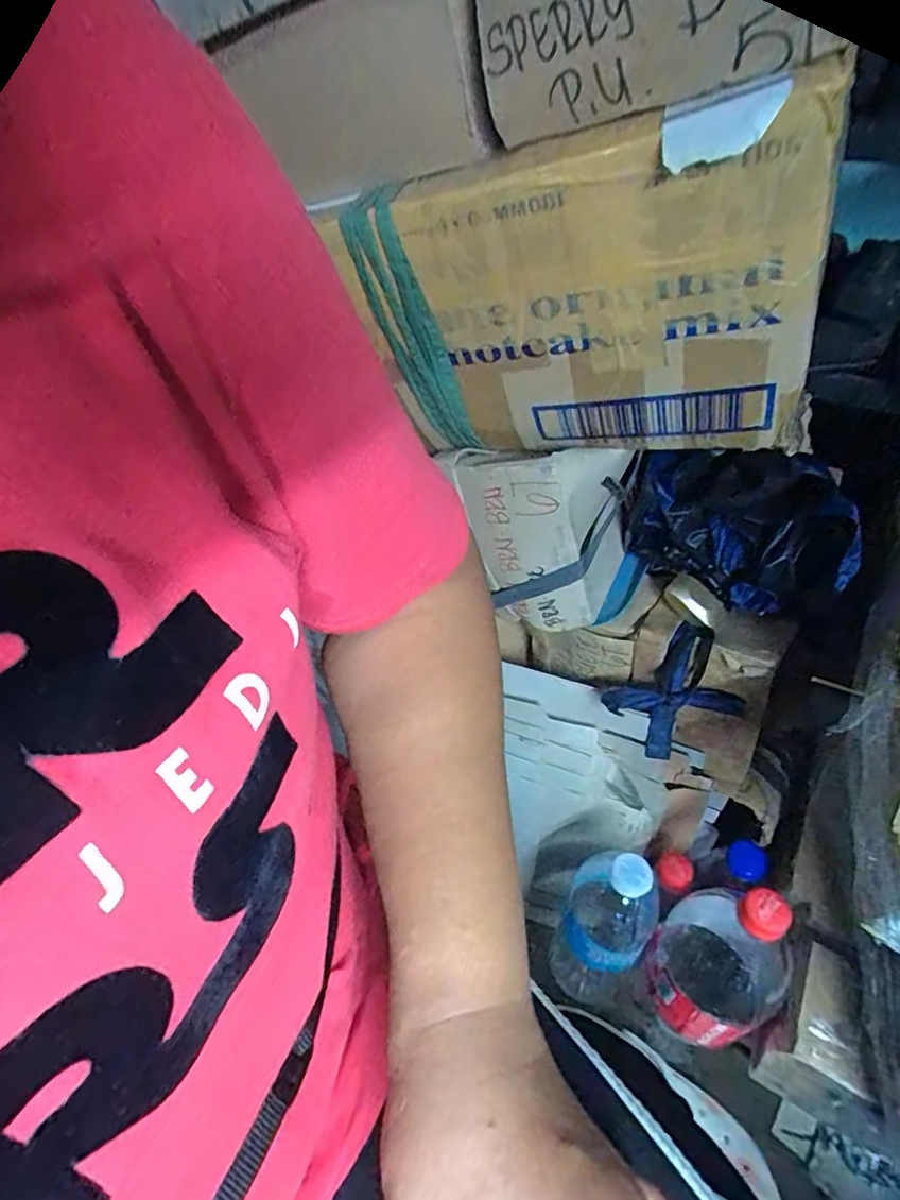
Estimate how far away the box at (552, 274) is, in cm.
39.4
